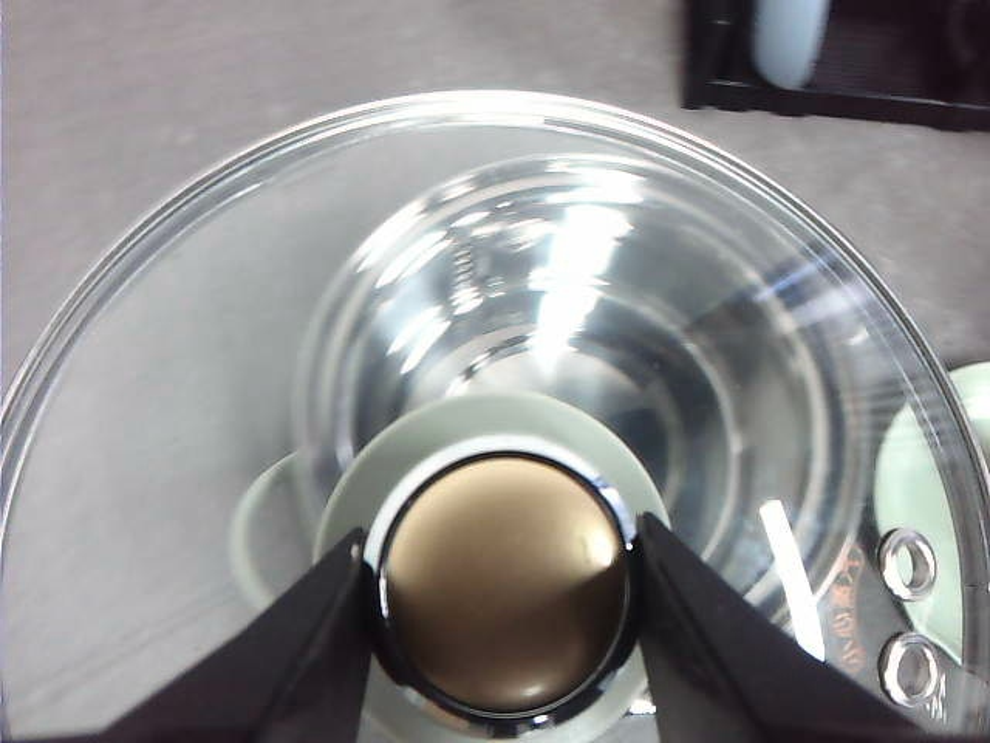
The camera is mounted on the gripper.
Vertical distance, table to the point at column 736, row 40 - 0.06 m
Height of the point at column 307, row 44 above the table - 0.00 m
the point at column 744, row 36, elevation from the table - 0.06 m
